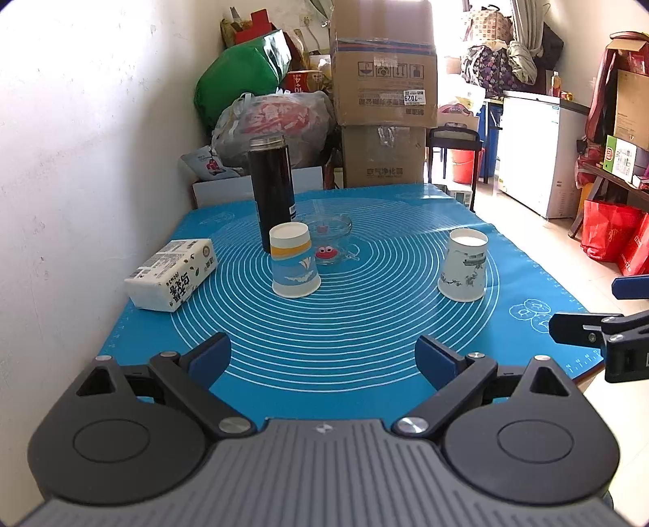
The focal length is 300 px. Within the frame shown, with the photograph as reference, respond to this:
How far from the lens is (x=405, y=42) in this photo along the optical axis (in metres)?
0.569

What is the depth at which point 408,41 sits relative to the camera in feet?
1.860

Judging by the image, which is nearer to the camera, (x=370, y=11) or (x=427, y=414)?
(x=427, y=414)

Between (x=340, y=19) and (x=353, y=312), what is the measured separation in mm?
659

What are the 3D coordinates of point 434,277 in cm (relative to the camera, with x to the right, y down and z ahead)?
(15.5, 1.9, 41.5)

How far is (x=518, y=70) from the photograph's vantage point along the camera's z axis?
1.517 meters

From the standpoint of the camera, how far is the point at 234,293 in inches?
16.41

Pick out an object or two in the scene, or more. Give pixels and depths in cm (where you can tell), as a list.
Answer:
- blue-and-yellow cup [294, 260]: 37.9 cm
- tissue pack [172, 274]: 36.8 cm
- small glass jar [331, 237]
- ink drawing [465, 264]: 34.2 cm
- blue mat [365, 357]: 30.3 cm
- tall black flask [271, 191]: 45.4 cm

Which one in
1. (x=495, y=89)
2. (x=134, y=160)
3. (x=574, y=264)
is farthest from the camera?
(x=495, y=89)

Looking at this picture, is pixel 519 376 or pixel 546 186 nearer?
pixel 519 376

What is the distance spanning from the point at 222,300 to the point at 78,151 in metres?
0.320

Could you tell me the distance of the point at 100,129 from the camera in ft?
1.173

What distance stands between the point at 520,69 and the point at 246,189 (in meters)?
2.127

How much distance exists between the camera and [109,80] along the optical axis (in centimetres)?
35.6

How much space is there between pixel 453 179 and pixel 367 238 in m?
2.020

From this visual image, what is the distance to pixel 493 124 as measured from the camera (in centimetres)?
200.8

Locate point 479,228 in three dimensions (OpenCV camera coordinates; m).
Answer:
(0.304, -0.072, 0.545)

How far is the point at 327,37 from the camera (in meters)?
1.491
